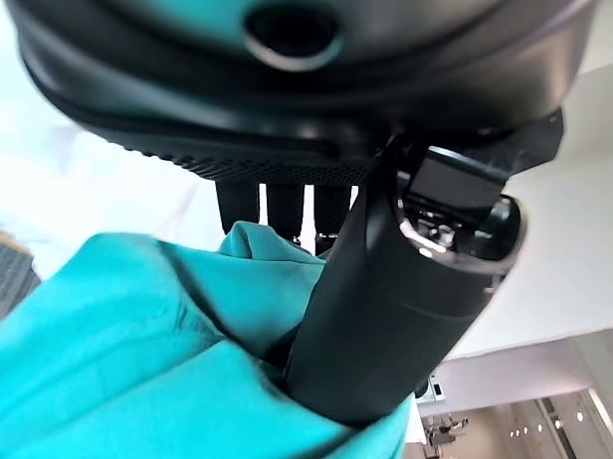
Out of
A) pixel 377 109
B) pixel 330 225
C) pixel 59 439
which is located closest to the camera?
pixel 377 109

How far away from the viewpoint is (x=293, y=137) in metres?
0.069

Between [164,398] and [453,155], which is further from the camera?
[164,398]

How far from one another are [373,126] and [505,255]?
0.144 feet

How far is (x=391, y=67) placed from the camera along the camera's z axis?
54mm

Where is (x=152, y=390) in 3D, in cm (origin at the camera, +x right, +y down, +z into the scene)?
(-4.7, 5.0, 9.3)

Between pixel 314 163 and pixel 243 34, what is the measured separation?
0.035 meters

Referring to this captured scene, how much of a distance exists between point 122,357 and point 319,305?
0.068 meters

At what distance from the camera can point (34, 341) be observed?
9.8 cm

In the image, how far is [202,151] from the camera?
0.077 meters

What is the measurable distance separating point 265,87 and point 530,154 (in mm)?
63

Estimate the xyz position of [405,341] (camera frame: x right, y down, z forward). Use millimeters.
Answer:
(26, 30, 78)

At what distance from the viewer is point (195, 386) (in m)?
0.094

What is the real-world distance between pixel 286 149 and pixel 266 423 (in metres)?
0.081

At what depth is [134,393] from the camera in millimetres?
92

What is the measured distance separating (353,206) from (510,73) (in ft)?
0.146

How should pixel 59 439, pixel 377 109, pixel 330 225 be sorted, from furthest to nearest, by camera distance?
pixel 330 225 > pixel 59 439 > pixel 377 109

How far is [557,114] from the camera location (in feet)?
0.223

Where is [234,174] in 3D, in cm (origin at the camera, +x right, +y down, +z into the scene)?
(-2.3, -1.8, 9.9)

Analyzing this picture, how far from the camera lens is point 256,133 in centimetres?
6.8

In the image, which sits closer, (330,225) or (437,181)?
(437,181)

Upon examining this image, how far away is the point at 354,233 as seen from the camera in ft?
0.254

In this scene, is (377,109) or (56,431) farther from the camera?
(56,431)
